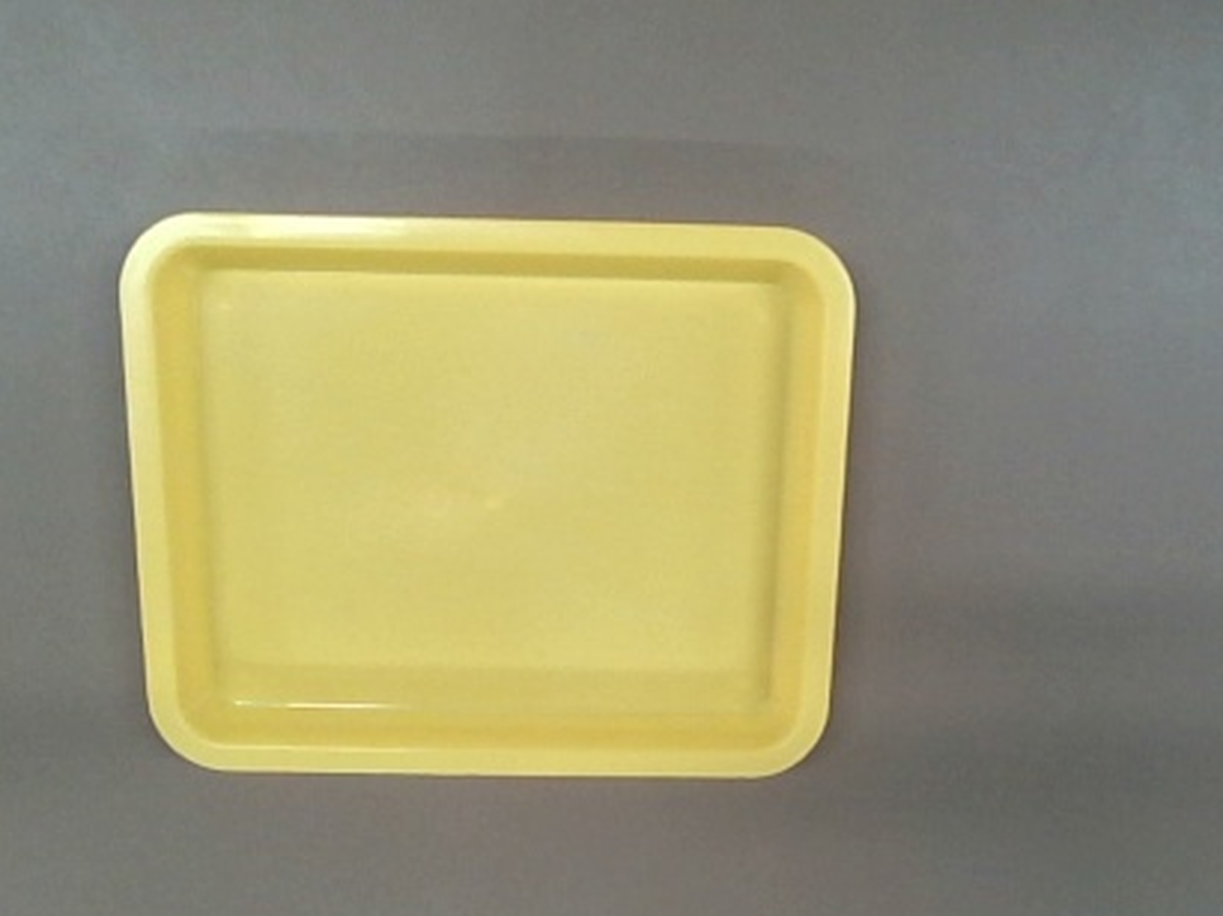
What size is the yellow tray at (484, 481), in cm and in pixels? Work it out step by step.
Physical size ~ 33.2 cm
Opposite edges: (134, 490), (838, 503)
Apparent size = sqrt((838 - 134)**2 + (503 - 490)**2) = 704 px
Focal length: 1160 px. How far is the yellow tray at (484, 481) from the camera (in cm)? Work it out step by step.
Depth = focal length * physical size / apparent size = 1160 * 33.2 / 704 = 54.7 cm
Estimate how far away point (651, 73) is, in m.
0.53
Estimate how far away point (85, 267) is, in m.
0.54
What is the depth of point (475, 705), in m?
0.59
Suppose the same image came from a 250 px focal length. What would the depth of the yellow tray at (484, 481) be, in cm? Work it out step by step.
Depth = focal length * physical size / apparent size = 250 * 33.2 / 704 = 11.8 cm
